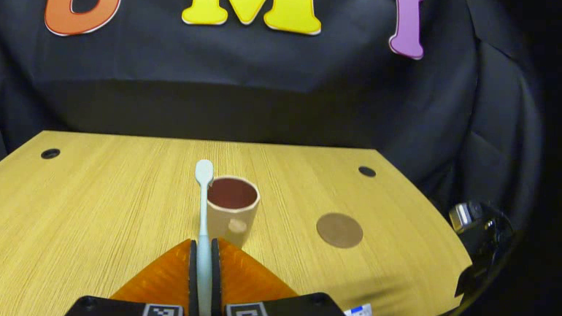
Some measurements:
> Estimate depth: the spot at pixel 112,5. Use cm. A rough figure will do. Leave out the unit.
33
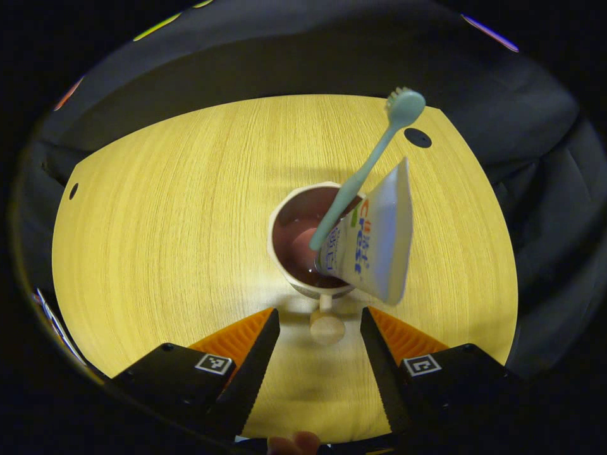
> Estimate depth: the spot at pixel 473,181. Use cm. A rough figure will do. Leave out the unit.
28
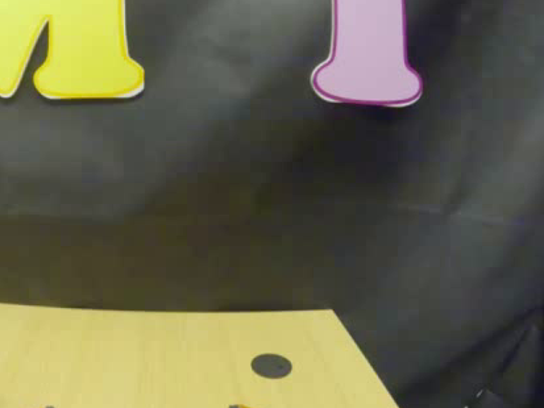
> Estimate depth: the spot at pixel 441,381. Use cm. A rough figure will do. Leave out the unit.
77
